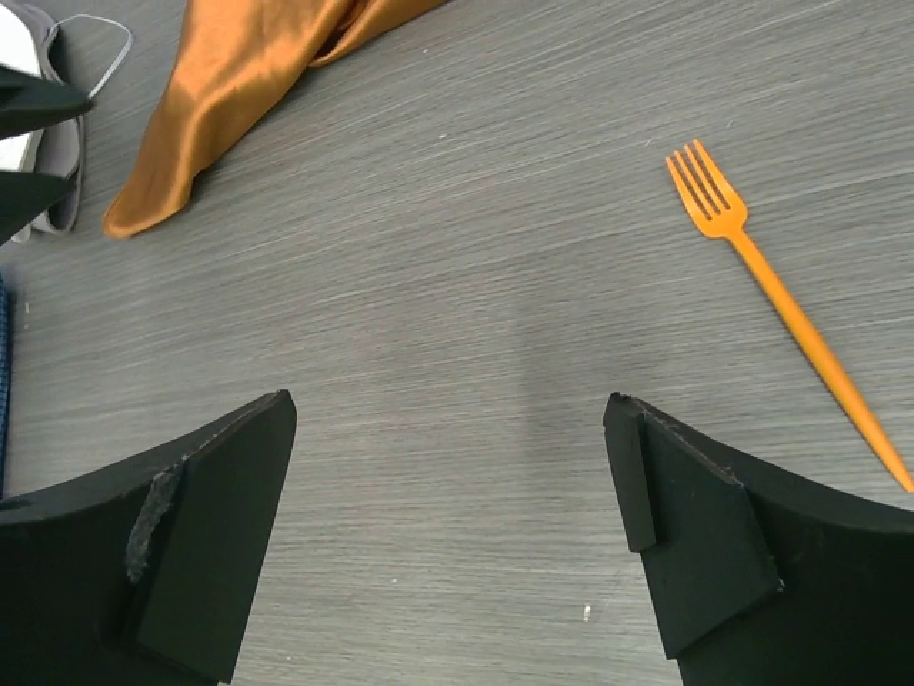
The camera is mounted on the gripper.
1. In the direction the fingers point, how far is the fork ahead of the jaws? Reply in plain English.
The along-axis distance from the fingertips to the fork works out to 14.3 centimetres.
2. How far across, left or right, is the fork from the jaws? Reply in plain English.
The lateral offset of the fork from the gripper fingertips is 12.8 centimetres right.
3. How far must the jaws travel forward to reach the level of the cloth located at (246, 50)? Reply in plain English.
Only counting the approach direction, the cloth located at (246, 50) is forward of the fingertip plane by 31.2 centimetres.
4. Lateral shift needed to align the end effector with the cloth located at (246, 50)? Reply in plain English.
The side offset from the fingertips to the cloth located at (246, 50) works out to 14.4 centimetres left.
